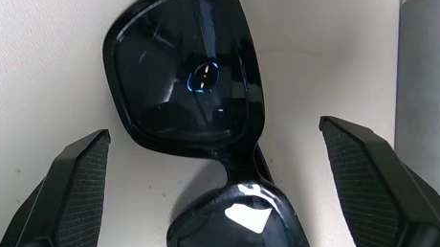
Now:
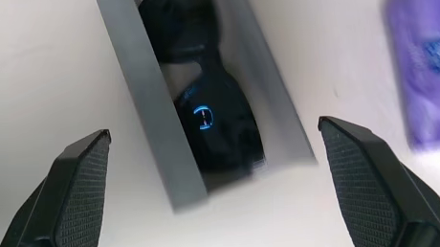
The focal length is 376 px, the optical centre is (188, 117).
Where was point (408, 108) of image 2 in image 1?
out of view
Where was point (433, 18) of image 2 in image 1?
out of view
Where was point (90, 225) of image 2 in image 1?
on the gripper
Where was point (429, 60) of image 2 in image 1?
out of view
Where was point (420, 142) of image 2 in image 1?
out of view
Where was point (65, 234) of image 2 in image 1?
on the gripper
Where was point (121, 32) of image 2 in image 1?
out of view
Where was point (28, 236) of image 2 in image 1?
on the gripper
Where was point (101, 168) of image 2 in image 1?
on the gripper
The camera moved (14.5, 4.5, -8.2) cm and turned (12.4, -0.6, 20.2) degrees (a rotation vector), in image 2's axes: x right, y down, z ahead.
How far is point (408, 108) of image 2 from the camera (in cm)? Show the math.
Same point in image 1: out of view, so can't triangulate
Estimated depth ≈ 26.6 cm
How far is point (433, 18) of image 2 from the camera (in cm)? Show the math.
Same point in image 1: out of view, so can't triangulate
Estimated depth ≈ 24.2 cm
